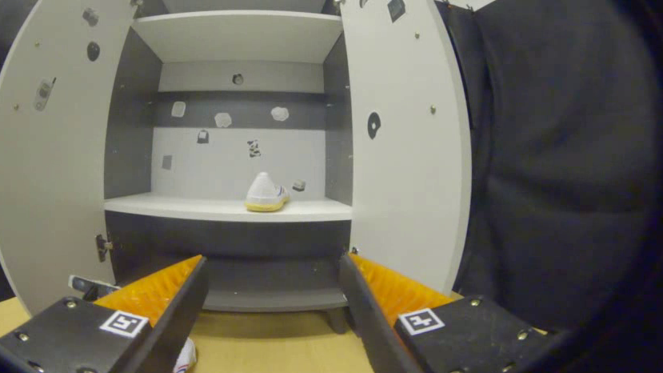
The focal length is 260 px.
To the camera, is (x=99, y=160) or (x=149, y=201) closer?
(x=99, y=160)

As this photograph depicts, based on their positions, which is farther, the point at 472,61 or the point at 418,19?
the point at 472,61

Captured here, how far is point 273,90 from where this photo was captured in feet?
2.254

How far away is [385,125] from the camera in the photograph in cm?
34.1

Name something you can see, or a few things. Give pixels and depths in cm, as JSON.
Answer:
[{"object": "shoe cabinet", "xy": [241, 39], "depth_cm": 51.3}]

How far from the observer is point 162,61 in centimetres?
55.8

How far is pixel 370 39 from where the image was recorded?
1.133 feet

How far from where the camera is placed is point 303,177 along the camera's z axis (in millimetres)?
748

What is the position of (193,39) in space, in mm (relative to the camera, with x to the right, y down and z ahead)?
(-328, -414, 473)

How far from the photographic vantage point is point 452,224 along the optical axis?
0.224 metres

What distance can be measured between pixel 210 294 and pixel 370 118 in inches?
18.81

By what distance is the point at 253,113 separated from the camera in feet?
2.228

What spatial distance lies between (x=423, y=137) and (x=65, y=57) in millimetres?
497

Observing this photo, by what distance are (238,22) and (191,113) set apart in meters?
0.334

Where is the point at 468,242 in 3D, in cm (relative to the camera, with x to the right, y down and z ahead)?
(64.7, 30.7, 106.0)

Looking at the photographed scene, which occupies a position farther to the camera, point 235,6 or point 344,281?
point 235,6

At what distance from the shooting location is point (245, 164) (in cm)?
69.4

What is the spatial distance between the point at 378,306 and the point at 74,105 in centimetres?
46.3
